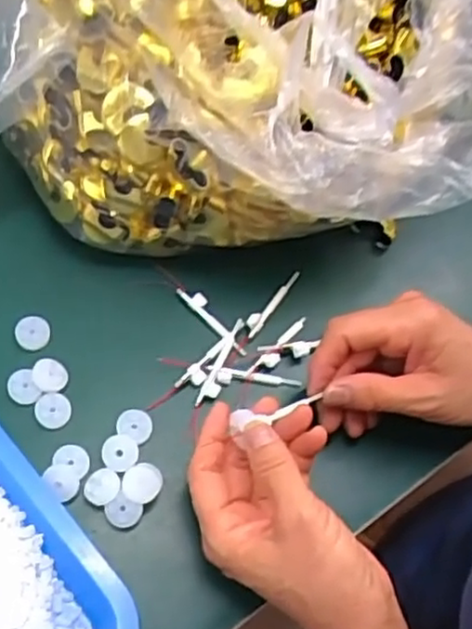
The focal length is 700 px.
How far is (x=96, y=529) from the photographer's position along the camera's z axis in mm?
369

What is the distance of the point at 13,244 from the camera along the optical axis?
0.45 m

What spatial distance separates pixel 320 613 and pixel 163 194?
0.786 ft

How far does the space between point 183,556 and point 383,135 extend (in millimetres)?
250

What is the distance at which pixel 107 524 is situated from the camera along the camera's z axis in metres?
0.37

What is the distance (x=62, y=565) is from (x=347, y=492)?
172mm

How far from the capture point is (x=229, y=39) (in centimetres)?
41.8

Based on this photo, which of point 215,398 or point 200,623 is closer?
point 200,623

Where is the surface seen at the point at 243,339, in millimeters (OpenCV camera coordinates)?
(4, 17, 444)

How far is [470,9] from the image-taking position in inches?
17.59

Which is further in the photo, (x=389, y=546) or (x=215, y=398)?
(x=389, y=546)

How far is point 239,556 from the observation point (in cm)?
32.8

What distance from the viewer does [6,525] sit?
0.35 meters

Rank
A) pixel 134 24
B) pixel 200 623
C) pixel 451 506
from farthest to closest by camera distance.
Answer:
pixel 451 506 → pixel 134 24 → pixel 200 623

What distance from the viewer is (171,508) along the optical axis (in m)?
0.39

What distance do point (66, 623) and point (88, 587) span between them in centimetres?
2.2

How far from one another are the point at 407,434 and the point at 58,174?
0.850ft

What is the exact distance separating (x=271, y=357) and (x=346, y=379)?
5.7 centimetres

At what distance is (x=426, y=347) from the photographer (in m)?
0.38

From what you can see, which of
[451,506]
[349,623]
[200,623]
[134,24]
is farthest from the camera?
[451,506]

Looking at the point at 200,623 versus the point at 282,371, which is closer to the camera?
the point at 200,623

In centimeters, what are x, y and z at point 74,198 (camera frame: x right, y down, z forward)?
(-9.8, -6.9, 42.7)

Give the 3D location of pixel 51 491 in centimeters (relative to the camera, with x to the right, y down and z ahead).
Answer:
(-10.1, 9.7, 36.7)
